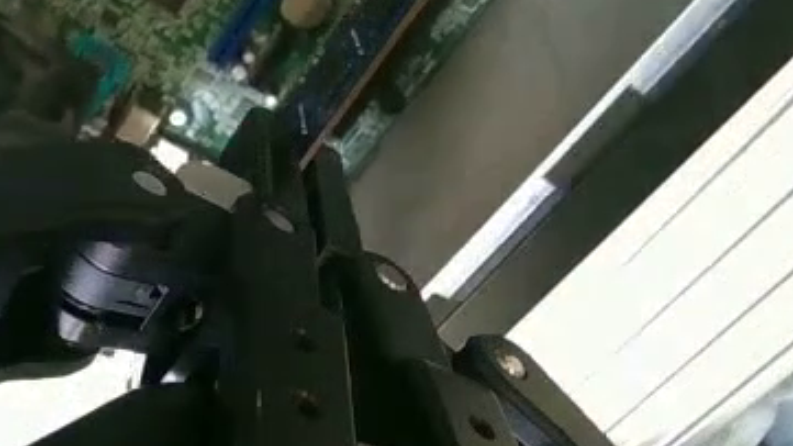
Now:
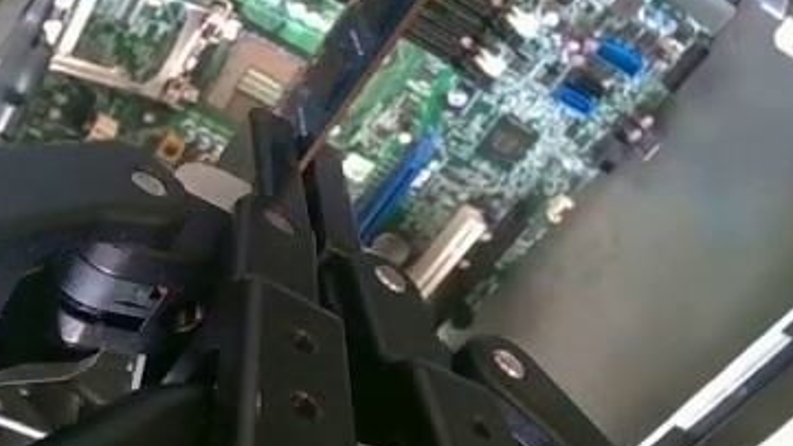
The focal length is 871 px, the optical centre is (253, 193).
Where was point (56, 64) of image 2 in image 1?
out of view
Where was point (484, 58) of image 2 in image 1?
out of view
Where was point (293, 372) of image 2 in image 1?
on the gripper
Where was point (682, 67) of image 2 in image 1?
out of view
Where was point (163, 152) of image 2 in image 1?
out of view
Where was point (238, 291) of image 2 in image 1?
on the gripper
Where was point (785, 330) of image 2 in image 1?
out of view
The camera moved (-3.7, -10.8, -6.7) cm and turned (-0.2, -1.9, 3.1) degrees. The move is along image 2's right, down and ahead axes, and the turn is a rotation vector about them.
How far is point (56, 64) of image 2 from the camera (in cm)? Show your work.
Match in image 1: out of view, so can't triangulate
Depth ≈ 35.1 cm
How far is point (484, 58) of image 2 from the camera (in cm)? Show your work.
Match in image 1: out of view, so can't triangulate
Depth ≈ 35.8 cm
